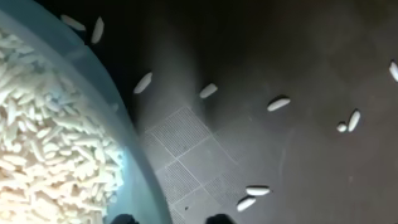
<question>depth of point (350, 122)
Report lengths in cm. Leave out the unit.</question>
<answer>12.0</answer>
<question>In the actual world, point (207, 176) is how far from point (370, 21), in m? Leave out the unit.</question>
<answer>0.062</answer>
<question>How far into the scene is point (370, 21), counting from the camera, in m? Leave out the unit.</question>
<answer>0.107</answer>
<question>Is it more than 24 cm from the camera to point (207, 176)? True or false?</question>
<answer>False.</answer>
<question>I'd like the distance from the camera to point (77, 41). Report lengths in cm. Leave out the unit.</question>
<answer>9.8</answer>
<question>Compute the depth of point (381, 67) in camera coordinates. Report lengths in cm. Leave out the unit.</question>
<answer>11.3</answer>
